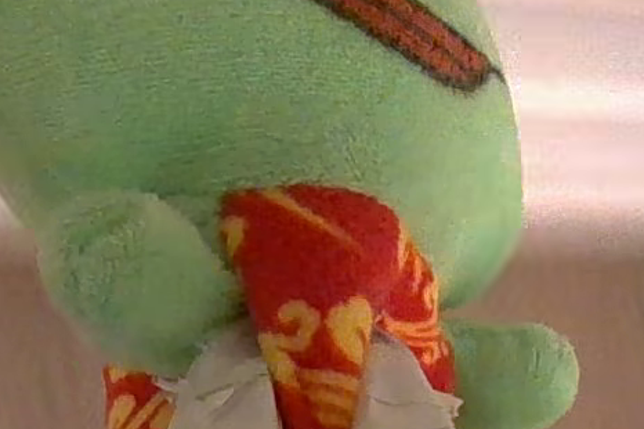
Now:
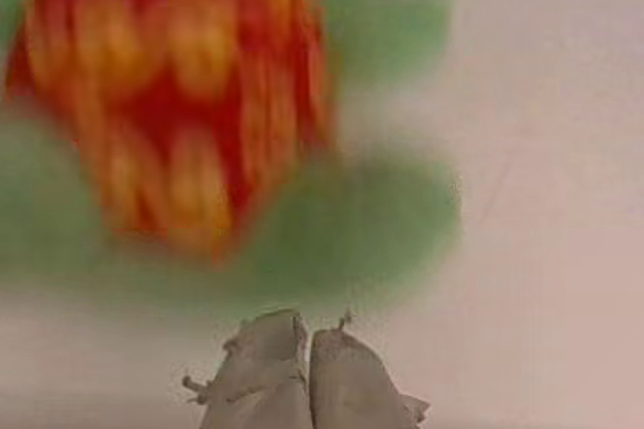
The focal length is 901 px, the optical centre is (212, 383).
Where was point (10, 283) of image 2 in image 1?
out of view
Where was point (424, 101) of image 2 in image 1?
out of view
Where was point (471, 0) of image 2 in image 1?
out of view
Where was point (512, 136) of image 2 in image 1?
out of view
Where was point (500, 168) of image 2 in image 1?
out of view
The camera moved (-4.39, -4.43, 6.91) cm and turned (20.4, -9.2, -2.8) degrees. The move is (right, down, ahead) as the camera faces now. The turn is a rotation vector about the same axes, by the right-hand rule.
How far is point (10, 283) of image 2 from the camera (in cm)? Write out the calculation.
In image 1: out of view, so can't triangulate
Depth ≈ 21.0 cm
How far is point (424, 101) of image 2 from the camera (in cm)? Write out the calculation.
In image 1: out of view, so can't triangulate
Depth ≈ 23.1 cm
